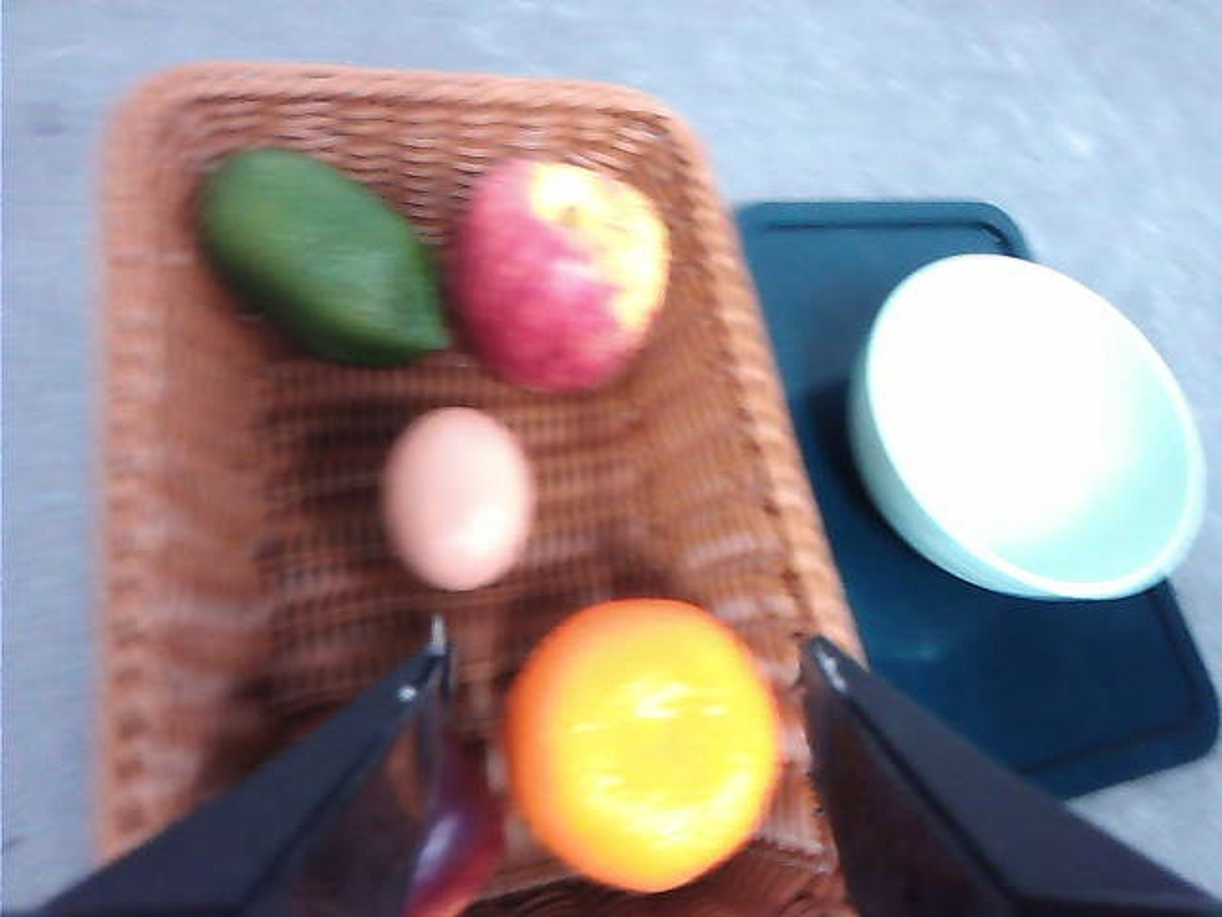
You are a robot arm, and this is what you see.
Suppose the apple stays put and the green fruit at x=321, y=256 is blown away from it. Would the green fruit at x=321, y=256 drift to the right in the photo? no
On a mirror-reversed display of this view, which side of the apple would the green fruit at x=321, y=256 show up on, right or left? right
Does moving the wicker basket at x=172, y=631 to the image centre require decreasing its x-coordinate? no
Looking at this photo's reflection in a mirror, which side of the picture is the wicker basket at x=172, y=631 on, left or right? right
